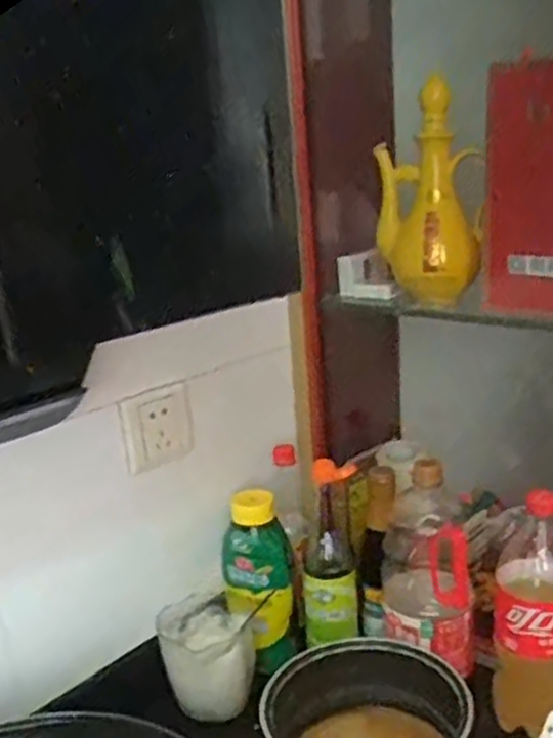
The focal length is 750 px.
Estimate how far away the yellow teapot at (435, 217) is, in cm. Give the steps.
Edges: (435, 73), (440, 307)
Physical size ~ 27.8 cm
Apparent size = sqrt((440 - 435)**2 + (307 - 73)**2) = 234 px
Distance from the camera = focal length * physical size / apparent size = 750 * 27.8 / 234 = 89.1 cm
